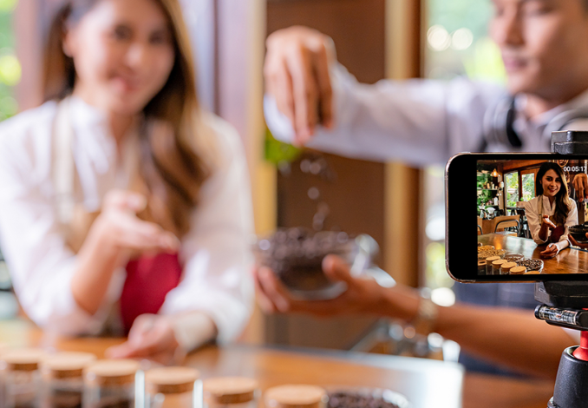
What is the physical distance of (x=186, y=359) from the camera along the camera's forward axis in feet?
3.88

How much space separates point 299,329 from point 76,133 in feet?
3.53

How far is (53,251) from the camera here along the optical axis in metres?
1.51

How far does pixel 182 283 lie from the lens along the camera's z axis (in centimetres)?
165

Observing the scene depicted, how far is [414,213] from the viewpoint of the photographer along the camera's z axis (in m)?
2.47

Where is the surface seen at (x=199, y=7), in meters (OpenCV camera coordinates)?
(-0.33, -0.68, 2.08)

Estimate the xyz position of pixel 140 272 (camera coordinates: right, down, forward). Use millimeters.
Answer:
(-412, 182, 1598)

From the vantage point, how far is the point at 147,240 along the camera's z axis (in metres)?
1.32

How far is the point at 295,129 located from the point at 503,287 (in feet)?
2.08

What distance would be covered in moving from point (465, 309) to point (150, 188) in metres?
0.96

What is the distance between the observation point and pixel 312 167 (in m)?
2.30

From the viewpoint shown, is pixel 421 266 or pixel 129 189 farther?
pixel 421 266

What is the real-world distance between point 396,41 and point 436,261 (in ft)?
2.98

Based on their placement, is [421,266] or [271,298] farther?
[421,266]

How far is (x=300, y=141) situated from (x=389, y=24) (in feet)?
4.05

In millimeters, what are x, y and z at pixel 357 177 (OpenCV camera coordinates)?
(242, -100, 2273)

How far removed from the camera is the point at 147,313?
158 cm

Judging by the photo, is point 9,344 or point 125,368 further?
point 9,344

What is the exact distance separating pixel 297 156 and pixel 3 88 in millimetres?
1414

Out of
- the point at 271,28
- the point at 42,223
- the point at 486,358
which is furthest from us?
the point at 271,28

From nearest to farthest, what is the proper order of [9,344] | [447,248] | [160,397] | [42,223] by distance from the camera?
[447,248] → [160,397] → [9,344] → [42,223]

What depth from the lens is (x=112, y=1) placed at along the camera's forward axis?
4.92 ft

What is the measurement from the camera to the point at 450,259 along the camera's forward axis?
0.44 metres
